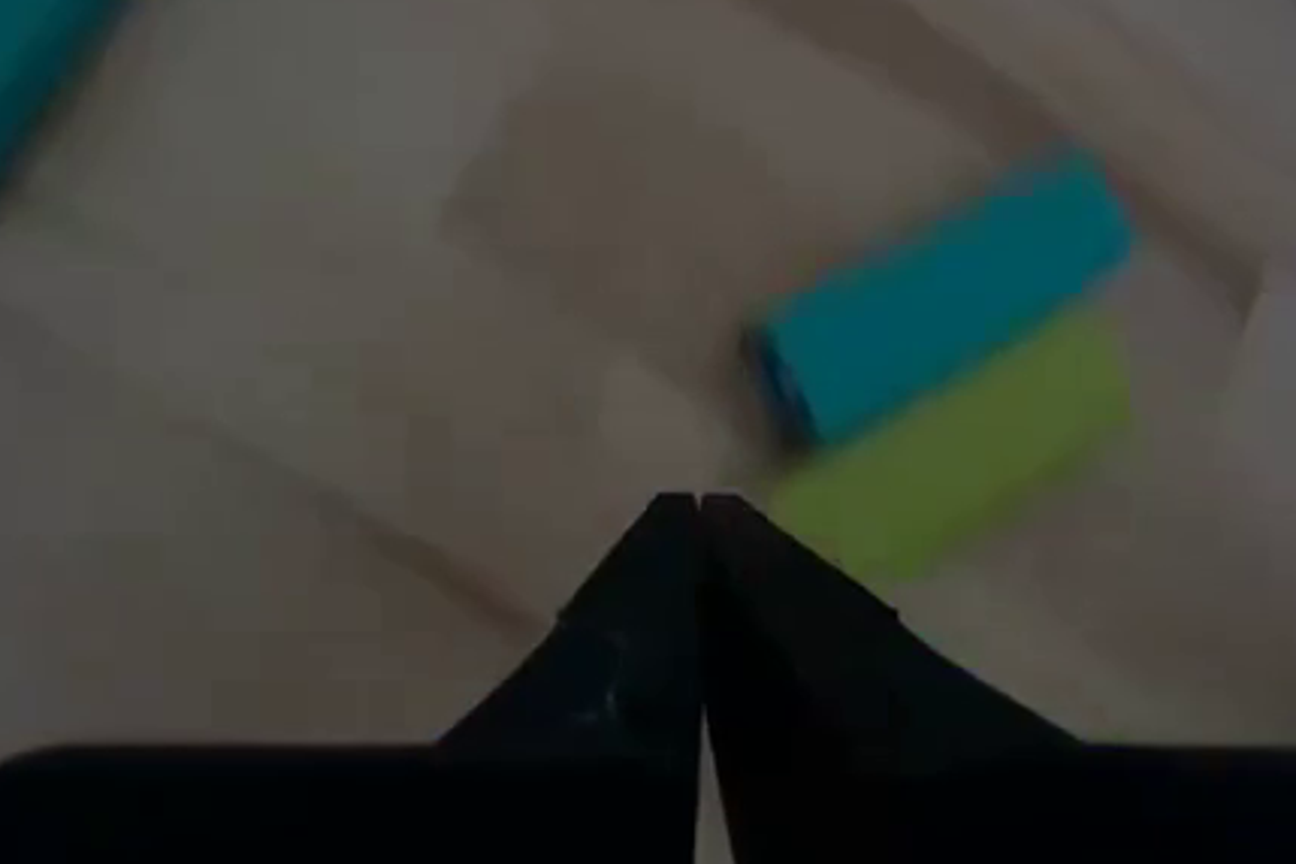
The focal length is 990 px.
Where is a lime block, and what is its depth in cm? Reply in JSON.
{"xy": [953, 451], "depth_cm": 16.9}
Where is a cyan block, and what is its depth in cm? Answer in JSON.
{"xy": [938, 297], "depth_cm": 17.2}
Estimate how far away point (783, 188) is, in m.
0.184
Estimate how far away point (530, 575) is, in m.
0.165
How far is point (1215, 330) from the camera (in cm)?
20.1
